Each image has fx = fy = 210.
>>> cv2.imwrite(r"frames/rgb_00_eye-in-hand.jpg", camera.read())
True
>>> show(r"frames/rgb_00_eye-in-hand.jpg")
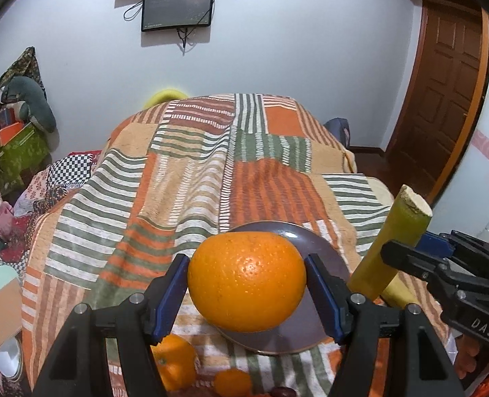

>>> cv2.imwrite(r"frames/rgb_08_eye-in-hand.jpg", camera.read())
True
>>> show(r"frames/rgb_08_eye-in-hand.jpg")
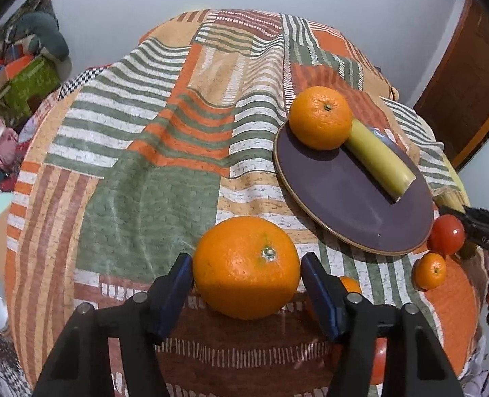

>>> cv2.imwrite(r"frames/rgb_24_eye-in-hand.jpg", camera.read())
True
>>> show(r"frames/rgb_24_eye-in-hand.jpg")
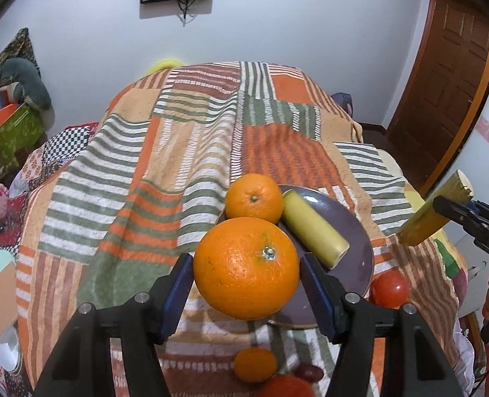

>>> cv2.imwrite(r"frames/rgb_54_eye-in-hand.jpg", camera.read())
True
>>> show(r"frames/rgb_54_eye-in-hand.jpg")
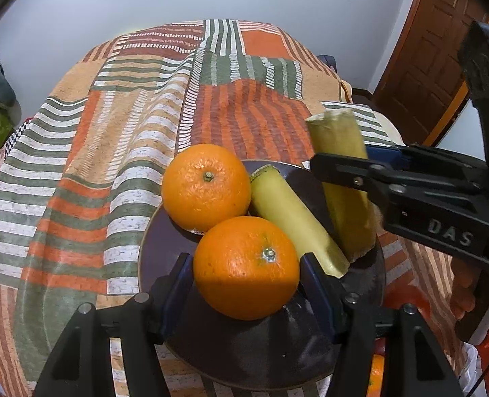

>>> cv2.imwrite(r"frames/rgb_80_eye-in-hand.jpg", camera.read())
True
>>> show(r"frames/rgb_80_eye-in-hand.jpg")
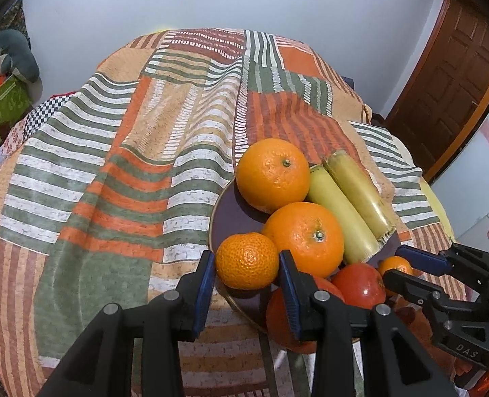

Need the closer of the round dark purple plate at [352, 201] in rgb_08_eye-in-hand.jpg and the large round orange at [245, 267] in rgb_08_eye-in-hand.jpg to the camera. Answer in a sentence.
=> The large round orange is nearer the lens.
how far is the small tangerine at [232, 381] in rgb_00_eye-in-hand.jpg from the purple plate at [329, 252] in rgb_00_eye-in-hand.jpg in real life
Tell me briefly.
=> Best guess: 21.1 cm.
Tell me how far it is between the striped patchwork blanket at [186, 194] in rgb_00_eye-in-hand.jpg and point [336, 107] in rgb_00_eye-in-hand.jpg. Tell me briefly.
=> Around 163.3 cm.
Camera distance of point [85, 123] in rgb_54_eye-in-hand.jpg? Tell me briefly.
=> Around 22.5 cm.
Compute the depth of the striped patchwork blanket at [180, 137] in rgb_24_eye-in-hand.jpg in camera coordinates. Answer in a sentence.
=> That's 35.3 cm.
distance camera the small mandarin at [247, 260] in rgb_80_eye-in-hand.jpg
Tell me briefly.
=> 10.3 cm, roughly.
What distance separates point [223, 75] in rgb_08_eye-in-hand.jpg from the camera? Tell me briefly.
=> Estimated at 27.7 cm.
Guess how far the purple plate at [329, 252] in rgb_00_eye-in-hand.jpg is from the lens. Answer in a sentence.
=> It's about 27.1 cm away.
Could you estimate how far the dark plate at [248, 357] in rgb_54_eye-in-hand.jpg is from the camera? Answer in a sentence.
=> The dark plate at [248, 357] in rgb_54_eye-in-hand.jpg sits about 10.6 cm away.
